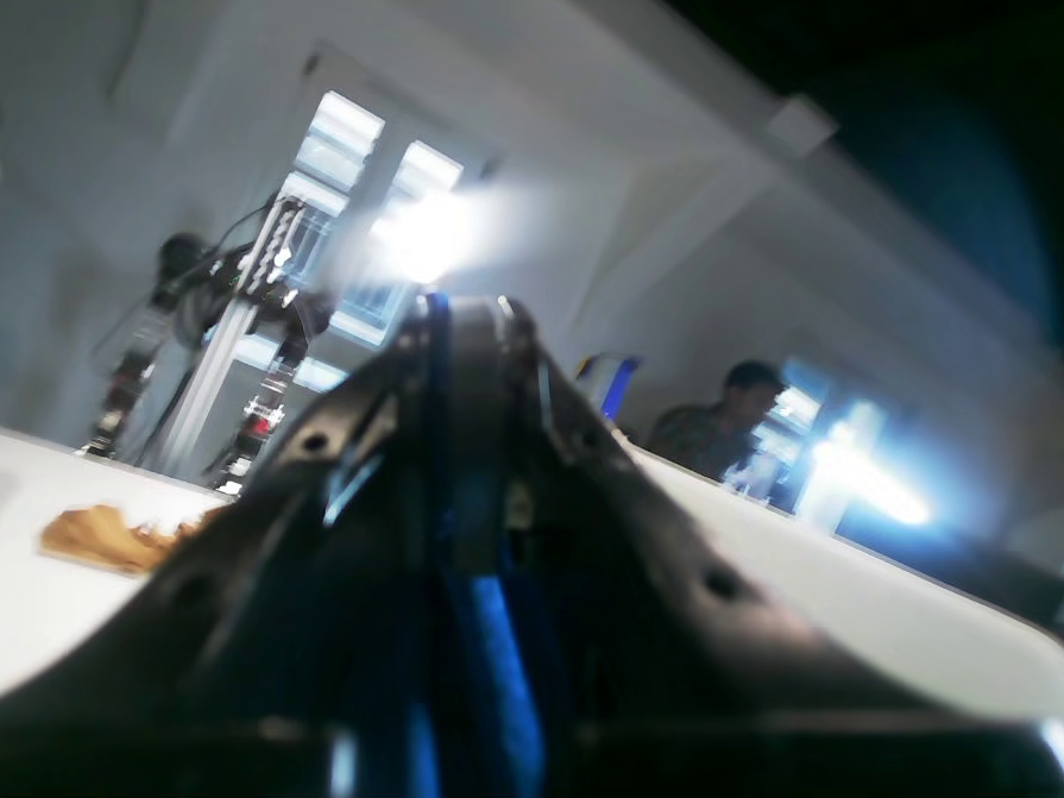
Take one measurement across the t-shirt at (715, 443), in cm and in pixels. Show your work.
Physical size ≈ 34.7 cm
Edge pixels: (660, 418), (746, 458)
Apparent size = √((746 − 660)² + (458 − 418)²) = 95 px
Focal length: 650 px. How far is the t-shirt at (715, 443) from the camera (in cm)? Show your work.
Depth = focal length × physical size / apparent size = 650 × 34.7 / 95 = 237.4 cm
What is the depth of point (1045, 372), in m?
3.58
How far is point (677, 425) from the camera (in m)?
2.35
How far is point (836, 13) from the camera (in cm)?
245.6
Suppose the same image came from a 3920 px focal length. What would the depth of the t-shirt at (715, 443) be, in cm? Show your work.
Depth = focal length × physical size / apparent size = 3920 × 34.7 / 95 = 1431.8 cm
